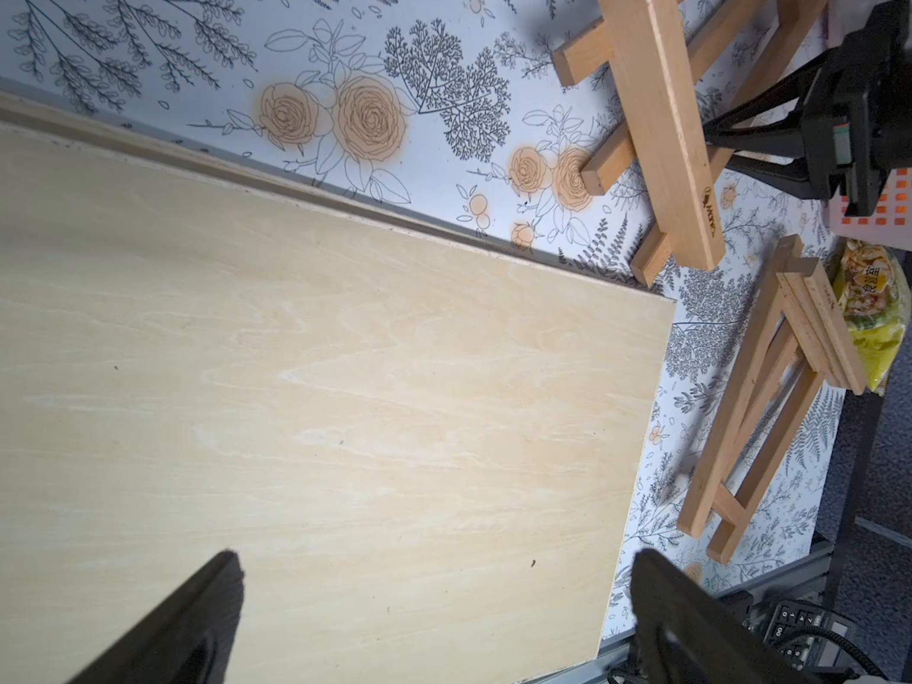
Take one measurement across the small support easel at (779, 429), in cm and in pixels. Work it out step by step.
True span ≈ 23.6 cm
Endpoints: (742, 537), (830, 284)
Span in pixels = √((830 − 742)² + (537 − 284)²) = 268 px
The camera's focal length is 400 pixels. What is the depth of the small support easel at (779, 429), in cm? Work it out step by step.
Depth = focal length × true span / span in pixels = 400 × 23.6 / 268 = 35.2 cm
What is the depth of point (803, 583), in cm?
55.2
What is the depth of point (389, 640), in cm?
26.0
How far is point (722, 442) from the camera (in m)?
0.36
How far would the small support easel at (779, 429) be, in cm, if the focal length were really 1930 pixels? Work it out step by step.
Depth = focal length × true span / span in pixels = 1930 × 23.6 / 268 = 170.0 cm
